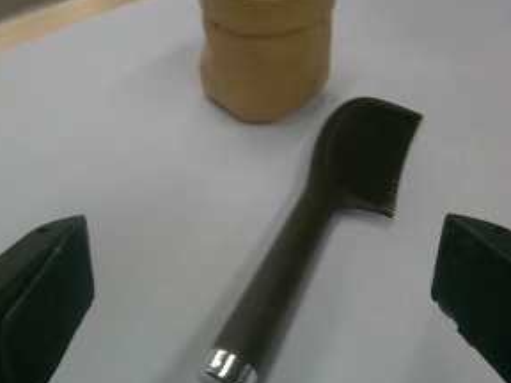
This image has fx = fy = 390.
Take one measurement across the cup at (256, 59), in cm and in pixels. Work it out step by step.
Real size ≈ 7.9 cm
Edge pixels: (201, 59), (329, 59)
Size in the image = 329 − 201 = 128 px
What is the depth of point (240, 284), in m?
0.173
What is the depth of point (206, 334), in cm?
15.8
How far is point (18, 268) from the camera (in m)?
0.069
